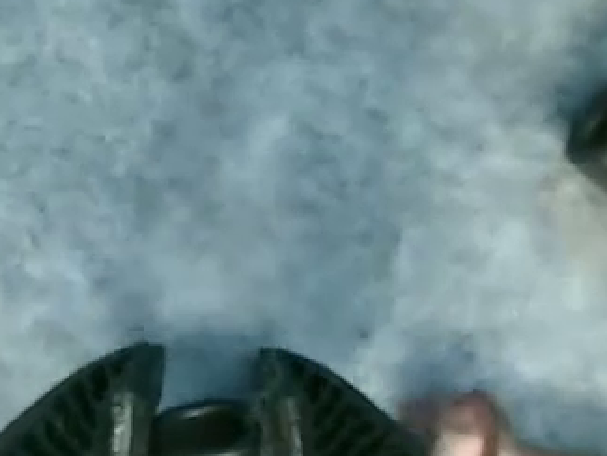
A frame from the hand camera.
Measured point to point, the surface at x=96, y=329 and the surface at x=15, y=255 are 0.015m apart.
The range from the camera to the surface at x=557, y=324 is 0.122m.
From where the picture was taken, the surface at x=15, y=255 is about 0.113m away.
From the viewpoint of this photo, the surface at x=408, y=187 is 0.115m away.
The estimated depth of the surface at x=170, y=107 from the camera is 0.109m.
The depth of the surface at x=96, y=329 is 0.117m.
